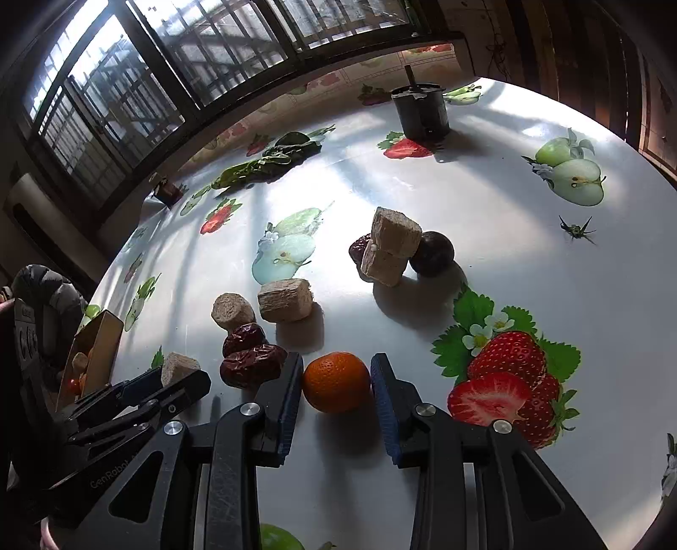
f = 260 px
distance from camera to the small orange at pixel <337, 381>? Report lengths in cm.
Looks like 10.3 cm.
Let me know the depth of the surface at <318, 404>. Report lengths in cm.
Roughly 10.5 cm.
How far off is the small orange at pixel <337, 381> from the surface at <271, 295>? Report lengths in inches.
~2.9 in
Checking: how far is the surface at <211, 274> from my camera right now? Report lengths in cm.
The depth is 24.3 cm.
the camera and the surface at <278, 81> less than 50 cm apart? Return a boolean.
False
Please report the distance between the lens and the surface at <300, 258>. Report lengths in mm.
Depth: 202 mm.
